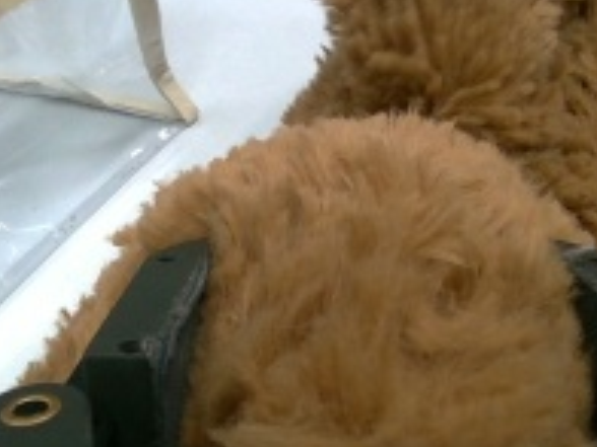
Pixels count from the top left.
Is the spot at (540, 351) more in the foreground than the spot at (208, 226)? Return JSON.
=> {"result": true}
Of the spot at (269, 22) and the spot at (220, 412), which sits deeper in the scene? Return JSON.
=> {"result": "spot at (269, 22)"}
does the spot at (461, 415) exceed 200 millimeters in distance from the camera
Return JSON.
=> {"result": false}
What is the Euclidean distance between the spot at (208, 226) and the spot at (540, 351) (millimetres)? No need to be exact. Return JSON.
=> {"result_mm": 55}
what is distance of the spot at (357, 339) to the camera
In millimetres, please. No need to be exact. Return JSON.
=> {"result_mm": 82}
